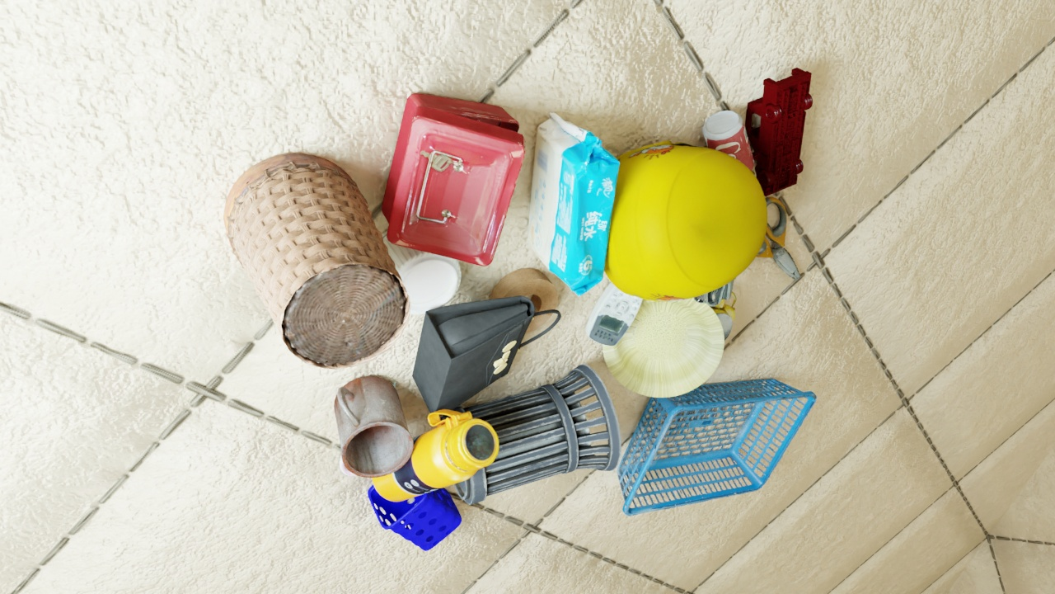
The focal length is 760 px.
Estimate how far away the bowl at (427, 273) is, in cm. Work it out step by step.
Opposite edges: (385, 232), (413, 314)
Real size across the line of sight ~ 10.4 cm
Size in pixels = sqrt((413 - 385)**2 + (314 - 232)**2) = 87 px
Depth = focal length * real size / size in pixels = 760 * 10.4 / 87 = 90.9 cm
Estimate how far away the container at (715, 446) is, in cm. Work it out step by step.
Opposite edges: (621, 458), (802, 422)
Real size across the line of sight ~ 34.5 cm
Size in pixels = sqrt((802 - 621)**2 + (458 - 422)**2) = 185 px
Depth = focal length * real size / size in pixels = 760 * 34.5 / 185 = 141.7 cm
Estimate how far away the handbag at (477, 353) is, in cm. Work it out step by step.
Opposite edges: (425, 403), (559, 312)
Real size across the line of sight ~ 21.5 cm
Size in pixels = sqrt((559 - 425)**2 + (403 - 312)**2) = 162 px
Depth = focal length * real size / size in pixels = 760 * 21.5 / 162 = 100.9 cm
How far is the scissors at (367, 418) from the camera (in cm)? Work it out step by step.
Opposite edges: (356, 378), (356, 472)
Real size across the line of sight ~ 13.3 cm
Size in pixels = 472 - 378 = 94 px
Depth = focal length * real size / size in pixels = 760 * 13.3 / 94 = 107.5 cm
